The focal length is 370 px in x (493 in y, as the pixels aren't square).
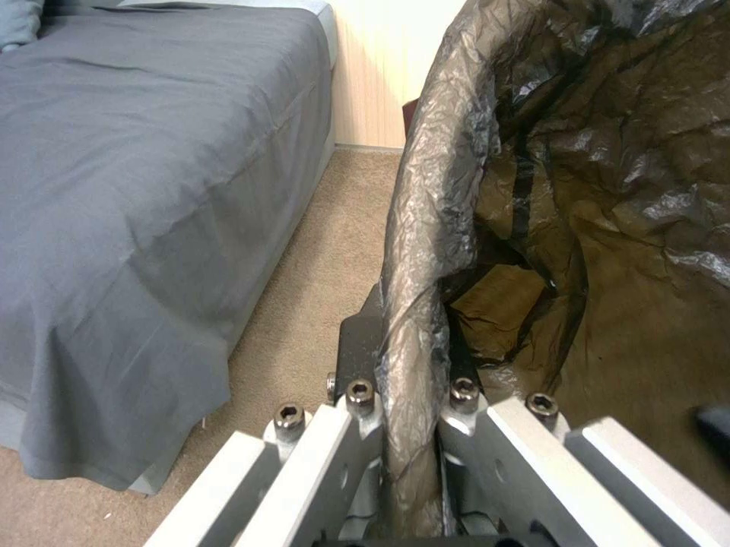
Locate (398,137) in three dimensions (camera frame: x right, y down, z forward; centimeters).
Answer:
(8.7, -27.0, 93.7)

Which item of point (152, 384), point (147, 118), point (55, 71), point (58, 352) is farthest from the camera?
point (55, 71)

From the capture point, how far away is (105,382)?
0.30m

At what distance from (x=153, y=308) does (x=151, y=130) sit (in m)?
0.18

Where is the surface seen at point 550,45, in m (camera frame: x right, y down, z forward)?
(0.068, -0.065, 0.134)

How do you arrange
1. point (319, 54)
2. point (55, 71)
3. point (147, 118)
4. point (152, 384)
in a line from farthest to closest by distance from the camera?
point (319, 54) → point (55, 71) → point (147, 118) → point (152, 384)

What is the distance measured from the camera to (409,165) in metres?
0.11

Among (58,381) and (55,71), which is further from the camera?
(55,71)

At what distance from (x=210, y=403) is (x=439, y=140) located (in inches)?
13.55

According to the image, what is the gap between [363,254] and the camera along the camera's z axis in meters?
0.72

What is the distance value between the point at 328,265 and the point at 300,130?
0.19 metres

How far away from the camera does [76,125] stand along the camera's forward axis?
0.44 meters

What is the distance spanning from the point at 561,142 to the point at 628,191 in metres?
0.04

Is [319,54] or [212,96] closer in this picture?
[212,96]

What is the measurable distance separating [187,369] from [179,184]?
0.14m

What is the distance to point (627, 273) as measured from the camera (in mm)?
195

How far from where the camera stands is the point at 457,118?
0.11 m

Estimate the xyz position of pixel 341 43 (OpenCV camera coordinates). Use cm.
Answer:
(-4.9, -40.7, 84.6)

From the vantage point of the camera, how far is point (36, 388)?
0.890 ft

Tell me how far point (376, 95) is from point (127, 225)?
2.237 ft

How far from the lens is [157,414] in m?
0.34

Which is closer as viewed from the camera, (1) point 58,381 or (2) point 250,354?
(1) point 58,381

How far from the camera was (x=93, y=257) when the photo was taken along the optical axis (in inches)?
11.81
